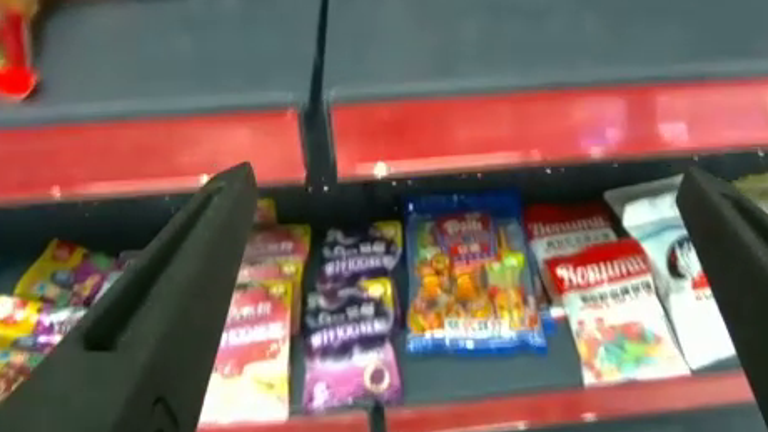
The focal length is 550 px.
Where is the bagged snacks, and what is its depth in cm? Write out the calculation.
Pixel: (464, 276)
Opposite edges: (409, 272), (531, 272)
Size in the image = 531 − 409 = 122 px
True size ≈ 15.2 cm
Distance = focal length × true size ÷ size in the image = 550 × 15.2 ÷ 122 = 68.5 cm
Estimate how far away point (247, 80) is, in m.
0.318
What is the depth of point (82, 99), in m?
0.310
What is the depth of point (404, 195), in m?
0.761
